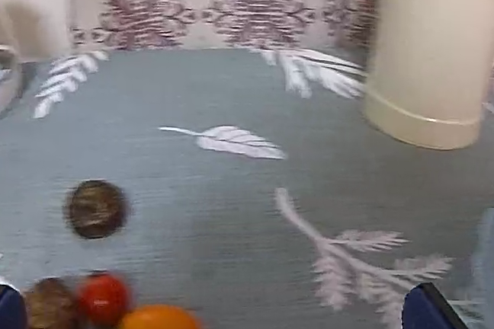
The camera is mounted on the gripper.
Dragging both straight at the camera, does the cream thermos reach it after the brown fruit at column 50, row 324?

yes

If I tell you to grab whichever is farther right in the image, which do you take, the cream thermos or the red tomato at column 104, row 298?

the cream thermos

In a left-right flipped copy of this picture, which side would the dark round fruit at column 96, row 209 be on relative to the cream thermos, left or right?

right

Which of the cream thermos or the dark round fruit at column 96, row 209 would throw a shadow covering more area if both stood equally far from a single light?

the cream thermos

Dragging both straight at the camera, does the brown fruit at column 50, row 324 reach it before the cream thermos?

yes

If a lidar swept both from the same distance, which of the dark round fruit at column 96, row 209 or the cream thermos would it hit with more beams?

the cream thermos

